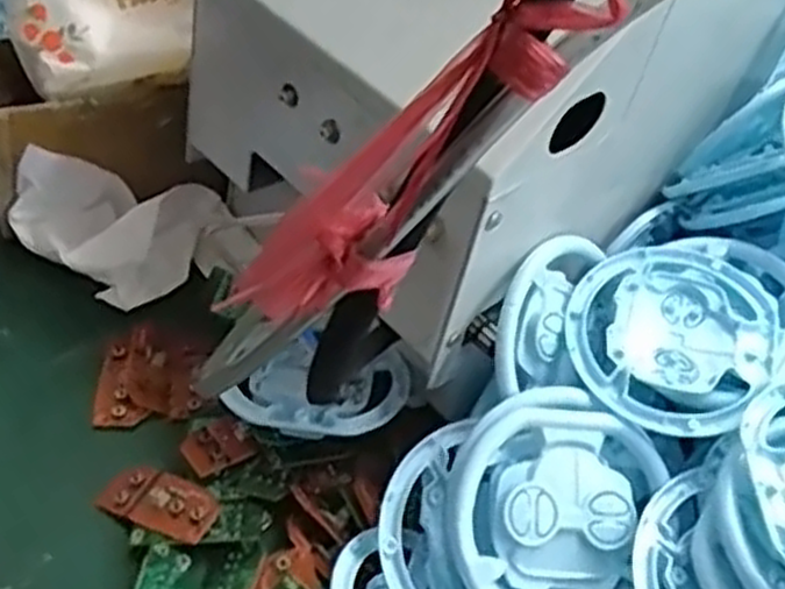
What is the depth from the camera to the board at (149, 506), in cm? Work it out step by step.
Edge pixels: (109, 482), (212, 525)
Physical span across the view ≈ 5.6 cm
Span in pixels = √((212 - 109)² + (525 - 482)²) = 112 px
Focal length ≈ 890 px
Depth = focal length × physical span / span in pixels = 890 × 5.6 / 112 = 44.5 cm
